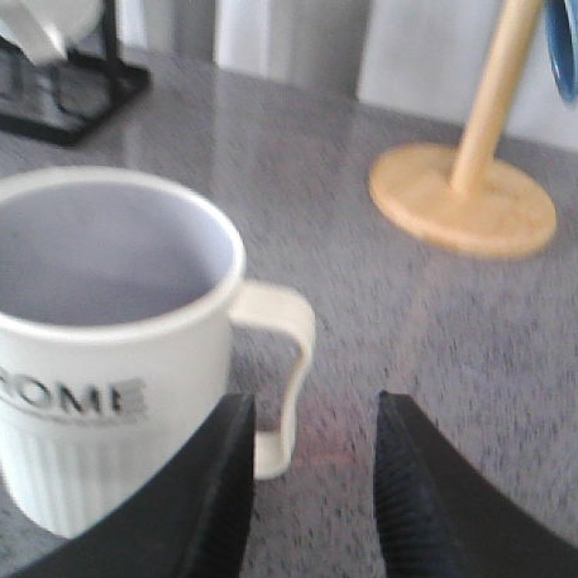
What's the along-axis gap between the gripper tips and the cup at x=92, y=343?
approximately 0.042 metres
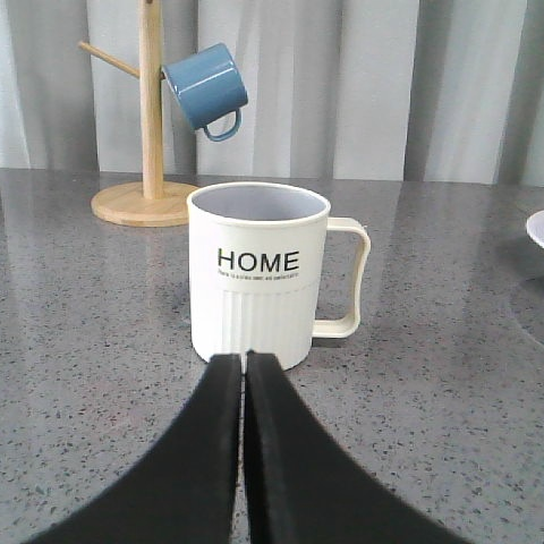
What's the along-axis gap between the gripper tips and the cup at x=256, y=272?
approximately 0.179 metres
